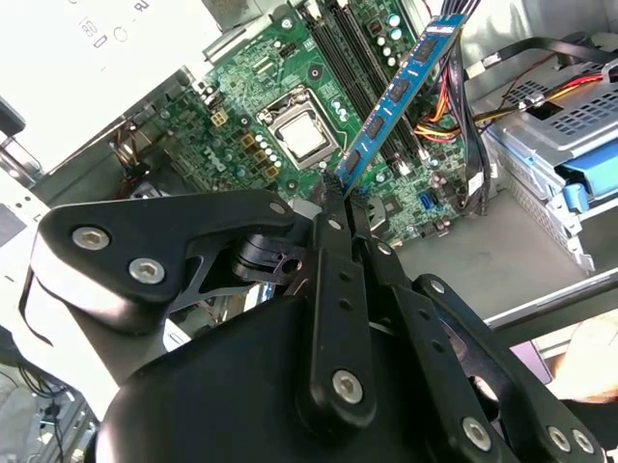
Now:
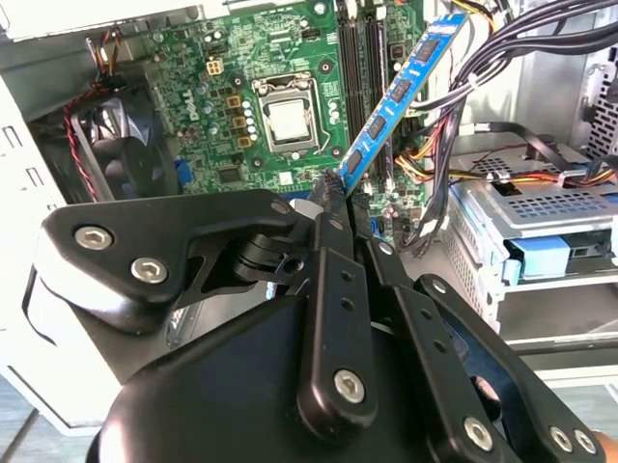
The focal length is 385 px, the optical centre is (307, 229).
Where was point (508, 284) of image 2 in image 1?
[578, 211]
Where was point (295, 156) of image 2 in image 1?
[323, 165]
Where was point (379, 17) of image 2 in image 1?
[342, 5]
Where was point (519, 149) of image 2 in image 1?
[549, 61]
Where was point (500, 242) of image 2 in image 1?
[552, 171]
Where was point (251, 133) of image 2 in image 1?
[274, 161]
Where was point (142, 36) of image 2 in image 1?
[152, 119]
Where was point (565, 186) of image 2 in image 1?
[612, 80]
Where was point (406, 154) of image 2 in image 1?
[422, 121]
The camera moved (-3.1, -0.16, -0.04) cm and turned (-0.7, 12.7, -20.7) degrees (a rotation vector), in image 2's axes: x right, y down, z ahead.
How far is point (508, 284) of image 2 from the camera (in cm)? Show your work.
Same point in image 1: (578, 211)
Lens distortion: small
With the camera's turn undone = (578, 211) rotated by (0.7, -12.7, 20.7) degrees = (459, 280)
Parallax in x = 459 - 508 = -49 px
Pixels from centre = 459 - 307 = 152 px
Depth = (focal length * move right - pixels from centre * move ahead) / parallax = (385 * (-3.1) - 152 * (-0.04)) / (-49) = (-1193.5 - (-6.08)) / (-49) = -1187.42 / (-49) = 24.2 cm
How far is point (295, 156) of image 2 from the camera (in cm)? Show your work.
Same point in image 1: (323, 165)
Lens distortion: small
With the camera's turn undone = (323, 165) rotated by (0.7, -12.7, 20.7) degrees = (262, 154)
Parallax in x = 262 - 295 = -33 px
Pixels from centre = 262 - 307 = -45 px
Depth = (focal length * move right - pixels from centre * move ahead) / parallax = (385 * (-3.1) - (-45) * (-0.04)) / (-33) = (-1193.5 - 1.8) / (-33) = -1195.3 / (-33) = 36.2 cm
